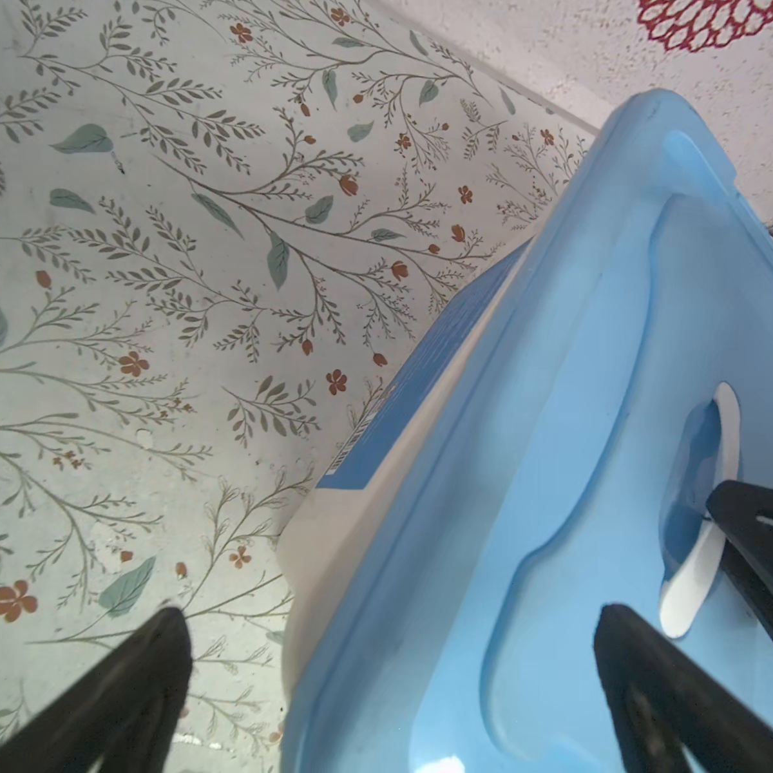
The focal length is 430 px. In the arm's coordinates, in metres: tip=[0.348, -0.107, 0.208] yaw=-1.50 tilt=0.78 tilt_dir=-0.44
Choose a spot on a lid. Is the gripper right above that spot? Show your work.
Lid: at (514, 519)
Where the gripper would land: (250, 530)
Error right in the image ≈ 0.055 m
Error up in the image ≈ 0.018 m
Image right, in the arm's axes = (cos(yaw), sin(yaw)) = (cos(-1.50), sin(-1.50)) = (0.071, -0.997)
Image up, in the arm's axes = (-sin(yaw), cos(yaw)) = (0.997, 0.071)
Move = error right · image right + error up · image up = 0.055 · (0.071, -0.997) + 0.018 · (0.997, 0.071) = (0.022, -0.054) m
Target = tip + move = (0.348, -0.107) + (0.022, -0.054) = (0.370, -0.161) m
Distance to move = √(0.022² + (-0.054)²) = 0.058 m
Lined up (within 0.02 m)? 0.058 ≥ 0.02, so no
